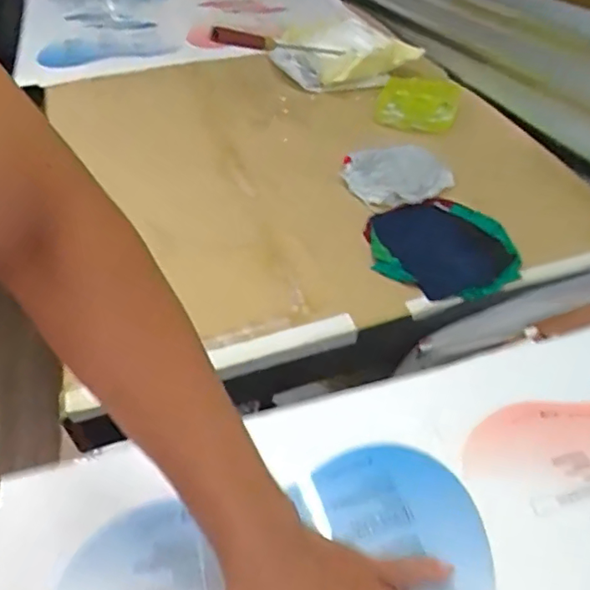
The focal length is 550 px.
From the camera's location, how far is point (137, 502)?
415mm

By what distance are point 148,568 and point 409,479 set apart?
0.665 feet

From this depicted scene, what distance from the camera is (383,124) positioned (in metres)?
0.868

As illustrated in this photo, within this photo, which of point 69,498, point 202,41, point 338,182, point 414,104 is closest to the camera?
point 69,498

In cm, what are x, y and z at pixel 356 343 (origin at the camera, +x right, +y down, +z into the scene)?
(6.8, 5.3, 60.9)

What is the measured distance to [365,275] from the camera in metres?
0.670

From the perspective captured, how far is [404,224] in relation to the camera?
719 mm

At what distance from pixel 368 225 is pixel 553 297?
0.802 ft

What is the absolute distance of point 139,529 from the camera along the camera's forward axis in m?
0.402

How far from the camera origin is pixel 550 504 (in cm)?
42.1

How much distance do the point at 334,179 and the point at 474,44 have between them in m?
0.488

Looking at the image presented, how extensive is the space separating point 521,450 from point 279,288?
1.033ft

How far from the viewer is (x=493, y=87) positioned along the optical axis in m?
0.965

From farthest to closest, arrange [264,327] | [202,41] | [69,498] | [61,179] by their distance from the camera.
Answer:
[202,41]
[264,327]
[69,498]
[61,179]

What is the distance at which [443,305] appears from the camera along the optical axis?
2.038 feet

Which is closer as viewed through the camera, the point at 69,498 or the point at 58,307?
the point at 58,307

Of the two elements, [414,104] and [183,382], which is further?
[414,104]

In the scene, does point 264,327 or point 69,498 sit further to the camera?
point 264,327

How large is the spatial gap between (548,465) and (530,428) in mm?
34

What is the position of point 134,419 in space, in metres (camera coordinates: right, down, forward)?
(-0.091, 0.071, 0.310)

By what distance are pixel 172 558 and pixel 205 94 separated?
852mm

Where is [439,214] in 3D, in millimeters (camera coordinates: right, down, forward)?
(197, -109, 745)

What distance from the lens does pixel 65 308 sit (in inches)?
11.39
